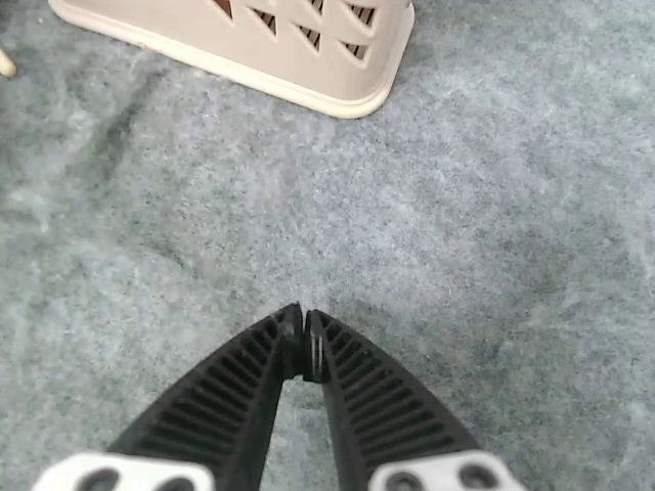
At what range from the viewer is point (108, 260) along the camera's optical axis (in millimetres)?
158

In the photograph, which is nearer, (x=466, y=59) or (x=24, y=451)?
(x=24, y=451)

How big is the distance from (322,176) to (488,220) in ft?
0.21

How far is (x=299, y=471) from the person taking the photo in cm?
14.3

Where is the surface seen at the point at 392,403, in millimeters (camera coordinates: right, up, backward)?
(11, -31, -90)

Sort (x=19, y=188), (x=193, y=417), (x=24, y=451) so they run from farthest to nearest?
(x=19, y=188)
(x=24, y=451)
(x=193, y=417)

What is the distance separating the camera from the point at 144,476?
6.7cm

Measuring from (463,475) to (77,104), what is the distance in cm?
17.9

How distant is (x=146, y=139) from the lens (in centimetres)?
17.2

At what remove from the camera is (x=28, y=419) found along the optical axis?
5.53 inches

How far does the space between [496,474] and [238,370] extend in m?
0.06

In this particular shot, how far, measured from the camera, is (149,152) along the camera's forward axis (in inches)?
6.73

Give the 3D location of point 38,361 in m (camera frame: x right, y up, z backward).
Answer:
(-0.094, -0.036, -0.146)

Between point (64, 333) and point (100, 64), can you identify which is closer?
point (64, 333)

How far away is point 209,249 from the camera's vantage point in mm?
162

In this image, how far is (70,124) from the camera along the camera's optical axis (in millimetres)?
171

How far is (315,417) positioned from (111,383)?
0.215 feet

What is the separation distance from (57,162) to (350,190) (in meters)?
0.11

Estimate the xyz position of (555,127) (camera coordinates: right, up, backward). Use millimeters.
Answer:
(89, 49, -191)

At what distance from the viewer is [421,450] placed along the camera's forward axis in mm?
79

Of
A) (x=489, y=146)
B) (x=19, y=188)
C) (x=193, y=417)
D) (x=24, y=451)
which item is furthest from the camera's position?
(x=489, y=146)

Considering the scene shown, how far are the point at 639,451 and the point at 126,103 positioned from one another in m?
0.22

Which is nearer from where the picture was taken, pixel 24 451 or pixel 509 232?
pixel 24 451
